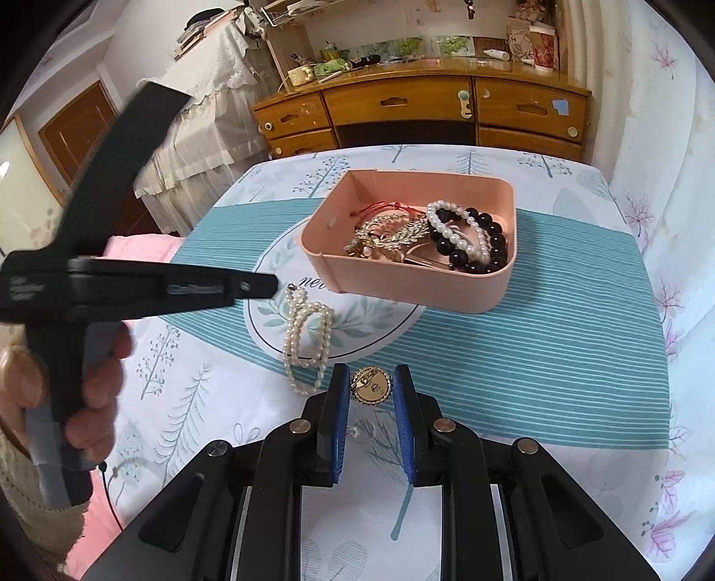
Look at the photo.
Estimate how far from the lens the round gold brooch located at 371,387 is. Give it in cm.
12 cm
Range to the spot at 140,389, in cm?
25 cm
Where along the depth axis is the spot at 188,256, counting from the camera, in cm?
37 cm
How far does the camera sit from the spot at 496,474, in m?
0.06 m
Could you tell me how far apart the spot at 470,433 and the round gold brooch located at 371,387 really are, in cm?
6 cm
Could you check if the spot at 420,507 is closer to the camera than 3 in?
No
